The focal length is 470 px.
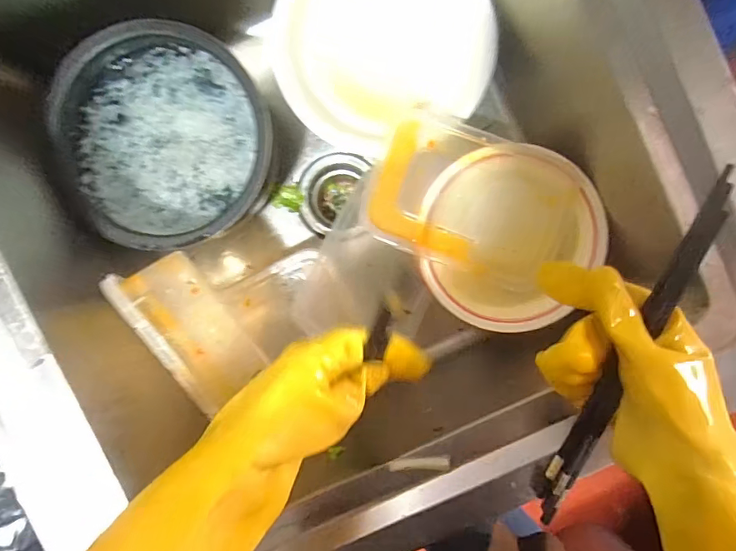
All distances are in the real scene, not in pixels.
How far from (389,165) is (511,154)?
126 millimetres

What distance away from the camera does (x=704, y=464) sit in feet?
0.837

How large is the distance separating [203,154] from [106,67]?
0.434 ft

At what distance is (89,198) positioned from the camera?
54.9 centimetres

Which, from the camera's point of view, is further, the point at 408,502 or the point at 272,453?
the point at 408,502

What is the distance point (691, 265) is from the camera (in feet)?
0.940

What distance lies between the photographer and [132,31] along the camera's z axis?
1.660 ft

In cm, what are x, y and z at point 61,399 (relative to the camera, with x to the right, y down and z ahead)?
(-24.5, 10.0, 39.9)

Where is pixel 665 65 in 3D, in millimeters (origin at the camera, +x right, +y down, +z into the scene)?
(226, -160, 346)

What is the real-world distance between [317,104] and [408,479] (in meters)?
0.426

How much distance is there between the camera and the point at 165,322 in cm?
44.2

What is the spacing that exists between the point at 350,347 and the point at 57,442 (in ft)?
0.850

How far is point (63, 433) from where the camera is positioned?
1.312 ft

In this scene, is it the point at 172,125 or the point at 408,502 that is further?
the point at 172,125

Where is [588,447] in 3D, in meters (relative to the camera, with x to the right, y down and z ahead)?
(0.164, 0.127, 0.342)

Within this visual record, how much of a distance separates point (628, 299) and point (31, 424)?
46.1 cm

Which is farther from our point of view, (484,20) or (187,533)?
(484,20)

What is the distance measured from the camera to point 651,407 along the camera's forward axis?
27.8 cm

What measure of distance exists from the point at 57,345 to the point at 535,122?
57.5 centimetres

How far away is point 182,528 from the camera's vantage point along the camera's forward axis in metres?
0.261

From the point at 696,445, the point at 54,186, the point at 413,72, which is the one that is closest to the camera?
the point at 696,445

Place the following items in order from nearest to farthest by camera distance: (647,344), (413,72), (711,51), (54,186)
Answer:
(647,344)
(711,51)
(54,186)
(413,72)

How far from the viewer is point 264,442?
0.296 m
